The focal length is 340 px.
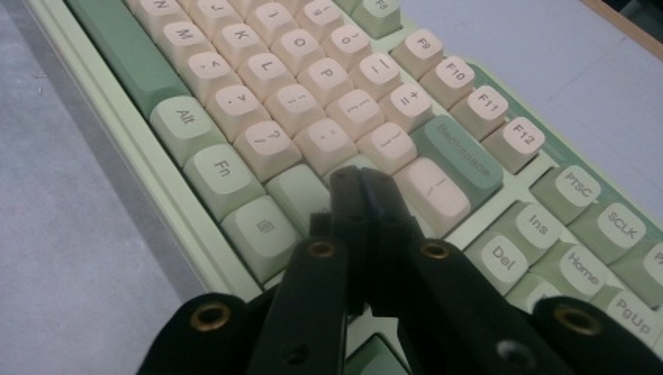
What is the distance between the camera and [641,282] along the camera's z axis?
0.117 metres

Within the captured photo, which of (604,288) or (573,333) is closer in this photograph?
(573,333)

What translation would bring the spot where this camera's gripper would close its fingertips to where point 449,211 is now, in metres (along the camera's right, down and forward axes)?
(0.031, 0.002, 0.003)

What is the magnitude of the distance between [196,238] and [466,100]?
0.114 metres

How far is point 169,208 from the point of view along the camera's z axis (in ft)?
0.347

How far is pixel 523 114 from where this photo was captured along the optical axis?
15.3 cm

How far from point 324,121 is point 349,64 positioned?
0.033m

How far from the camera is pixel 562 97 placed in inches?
8.76

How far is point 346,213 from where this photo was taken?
3.14 inches

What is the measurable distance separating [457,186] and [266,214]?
6.7 centimetres

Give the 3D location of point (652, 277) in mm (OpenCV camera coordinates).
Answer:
(110, 31, 115)

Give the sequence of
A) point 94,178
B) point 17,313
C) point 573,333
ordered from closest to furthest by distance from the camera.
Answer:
point 573,333 → point 17,313 → point 94,178

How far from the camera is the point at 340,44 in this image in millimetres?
141

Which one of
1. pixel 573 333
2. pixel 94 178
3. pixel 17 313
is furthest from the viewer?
pixel 94 178

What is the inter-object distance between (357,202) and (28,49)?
16.1cm

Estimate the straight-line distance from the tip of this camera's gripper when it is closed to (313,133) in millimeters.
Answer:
30

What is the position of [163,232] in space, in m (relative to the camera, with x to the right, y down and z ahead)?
(-0.060, 0.016, 0.121)

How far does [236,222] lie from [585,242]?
0.408 ft

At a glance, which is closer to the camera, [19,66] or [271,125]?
[271,125]

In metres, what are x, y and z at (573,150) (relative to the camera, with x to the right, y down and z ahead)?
(0.106, -0.016, 0.147)

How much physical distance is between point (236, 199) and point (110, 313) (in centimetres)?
5.4

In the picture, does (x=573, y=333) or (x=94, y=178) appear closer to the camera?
(x=573, y=333)

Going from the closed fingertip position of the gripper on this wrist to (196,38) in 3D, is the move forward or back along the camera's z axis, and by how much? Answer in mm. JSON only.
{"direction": "forward", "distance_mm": 18}

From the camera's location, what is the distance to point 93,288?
107 millimetres

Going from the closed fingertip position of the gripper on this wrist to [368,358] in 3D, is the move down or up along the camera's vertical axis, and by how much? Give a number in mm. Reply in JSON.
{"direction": "down", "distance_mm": 40}

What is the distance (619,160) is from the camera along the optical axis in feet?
0.672

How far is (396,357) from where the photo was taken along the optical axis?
0.095 metres
